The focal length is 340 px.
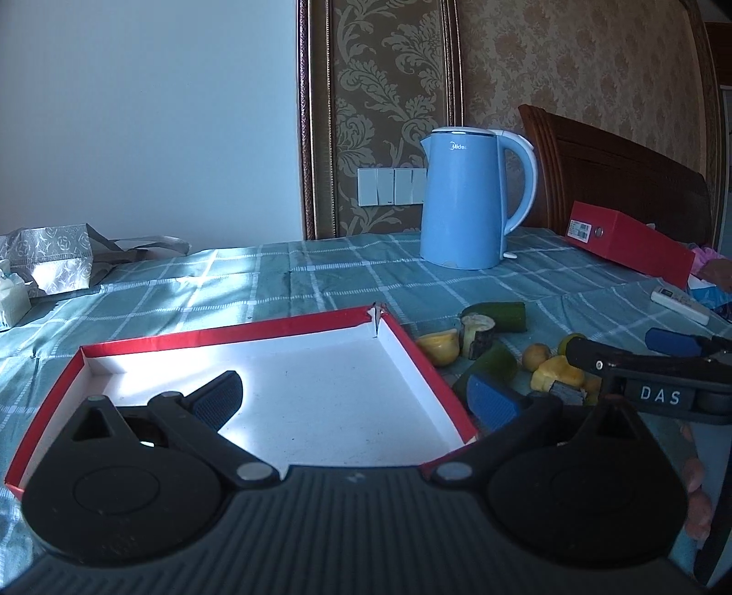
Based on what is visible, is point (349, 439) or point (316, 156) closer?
point (349, 439)

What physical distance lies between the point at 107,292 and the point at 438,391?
1.781 feet

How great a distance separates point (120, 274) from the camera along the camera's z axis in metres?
0.551

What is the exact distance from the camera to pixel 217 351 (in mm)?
306

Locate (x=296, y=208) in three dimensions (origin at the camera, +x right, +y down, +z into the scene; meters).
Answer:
(-0.132, -0.185, 0.750)

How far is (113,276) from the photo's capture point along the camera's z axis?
1.760 feet

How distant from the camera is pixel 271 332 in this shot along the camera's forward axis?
0.322m

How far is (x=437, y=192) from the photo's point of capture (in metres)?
0.538

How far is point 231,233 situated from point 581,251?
0.802 metres

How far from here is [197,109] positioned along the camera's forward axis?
0.650 meters

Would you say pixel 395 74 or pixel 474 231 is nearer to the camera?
pixel 474 231

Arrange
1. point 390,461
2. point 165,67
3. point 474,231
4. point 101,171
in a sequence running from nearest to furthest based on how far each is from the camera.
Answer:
point 390,461
point 474,231
point 165,67
point 101,171

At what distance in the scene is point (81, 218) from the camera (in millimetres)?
689

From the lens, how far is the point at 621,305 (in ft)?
1.304

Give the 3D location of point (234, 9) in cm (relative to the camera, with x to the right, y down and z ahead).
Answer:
(-28.6, -66.4, 56.3)

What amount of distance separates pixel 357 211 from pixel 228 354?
1.820ft

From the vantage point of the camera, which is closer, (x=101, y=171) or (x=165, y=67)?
(x=165, y=67)

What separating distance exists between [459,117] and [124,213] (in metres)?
0.886

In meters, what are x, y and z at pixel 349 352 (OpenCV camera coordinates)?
(-0.006, 0.059, 0.322)

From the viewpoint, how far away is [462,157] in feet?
1.618

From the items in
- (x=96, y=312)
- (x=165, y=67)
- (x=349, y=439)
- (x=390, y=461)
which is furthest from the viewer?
(x=165, y=67)

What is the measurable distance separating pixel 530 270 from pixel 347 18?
2.242 ft

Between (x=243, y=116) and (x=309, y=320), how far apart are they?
1.894ft
